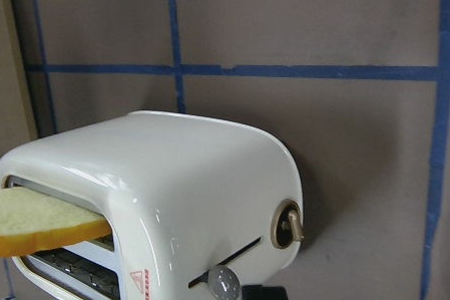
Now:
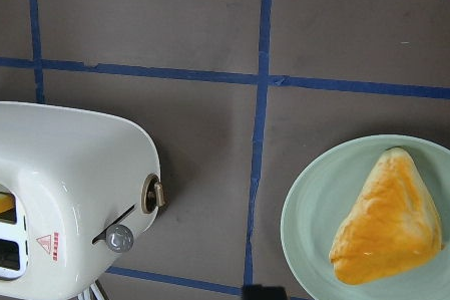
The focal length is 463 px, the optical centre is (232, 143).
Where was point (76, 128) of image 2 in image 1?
[188, 144]
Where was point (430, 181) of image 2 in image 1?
out of view
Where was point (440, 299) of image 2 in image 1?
out of view
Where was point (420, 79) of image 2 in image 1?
out of view
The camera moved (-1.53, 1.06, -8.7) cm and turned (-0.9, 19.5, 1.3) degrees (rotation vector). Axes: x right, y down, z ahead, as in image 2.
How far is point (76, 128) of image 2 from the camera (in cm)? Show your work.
Same point in image 1: (188, 144)
Lens distortion: small
Corrected for the turn = (188, 144) rotated by (0.9, -19.5, -1.3) degrees = (17, 139)
Disparity in x = 17 − 76 = -59 px
Pixels from centre = 17 − 232 = -215 px
Depth = (focal length × move right − pixels from centre × move ahead) ÷ disparity = (463 × (-1.53) − (-215) × (-8.7)) ÷ (-59) = (-708.39 − 1870.5) ÷ (-59) = -2578.89 ÷ (-59) = 43.7 cm
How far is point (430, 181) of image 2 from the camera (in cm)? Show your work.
Same point in image 1: out of view, so can't triangulate
Estimated depth ≈ 43.4 cm
